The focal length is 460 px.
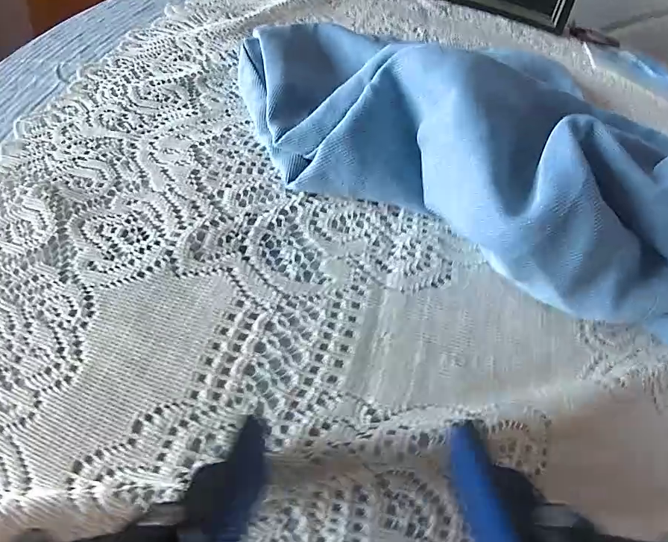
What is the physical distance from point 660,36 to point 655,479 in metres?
0.766

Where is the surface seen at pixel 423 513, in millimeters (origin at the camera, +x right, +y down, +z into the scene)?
(25, 69, 117)

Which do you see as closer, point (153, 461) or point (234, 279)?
point (153, 461)

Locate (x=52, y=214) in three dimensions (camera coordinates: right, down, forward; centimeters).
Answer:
(-12.2, -2.7, 17.2)

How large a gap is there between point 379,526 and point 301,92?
19.1 centimetres

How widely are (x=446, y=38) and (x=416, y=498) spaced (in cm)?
33.8

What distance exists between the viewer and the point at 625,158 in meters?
0.151

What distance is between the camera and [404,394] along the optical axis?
140mm

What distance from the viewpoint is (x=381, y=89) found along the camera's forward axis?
17.7cm

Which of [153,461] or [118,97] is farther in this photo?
[118,97]

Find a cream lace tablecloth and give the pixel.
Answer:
[73, 285]

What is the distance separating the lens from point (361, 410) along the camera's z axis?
0.136m

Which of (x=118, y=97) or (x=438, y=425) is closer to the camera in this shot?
(x=438, y=425)

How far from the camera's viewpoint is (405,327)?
156mm

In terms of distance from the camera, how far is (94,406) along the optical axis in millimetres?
126

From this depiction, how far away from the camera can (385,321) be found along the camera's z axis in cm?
15.7

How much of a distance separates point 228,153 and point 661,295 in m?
0.200

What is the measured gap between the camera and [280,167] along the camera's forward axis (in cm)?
19.7
